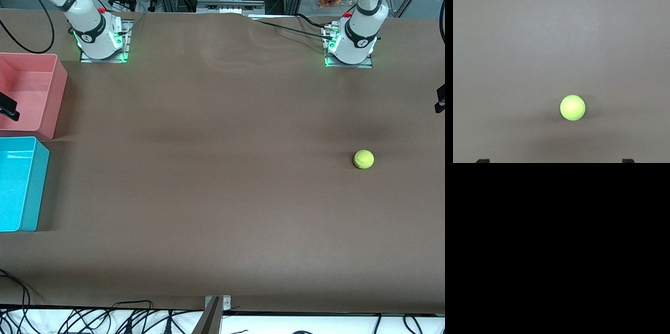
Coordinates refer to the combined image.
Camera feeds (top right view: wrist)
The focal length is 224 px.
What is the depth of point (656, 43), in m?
0.571
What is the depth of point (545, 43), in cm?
57.3
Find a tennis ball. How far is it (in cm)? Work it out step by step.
Pixel: (572, 108)
Endpoints: (572, 94), (572, 120)
Span in the image = 120 - 94 = 26 px
Physical span: about 6.4 cm
Distance = focal length * physical span / span in the image = 224 * 6.4 / 26 = 55.1 cm
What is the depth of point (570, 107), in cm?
55.0
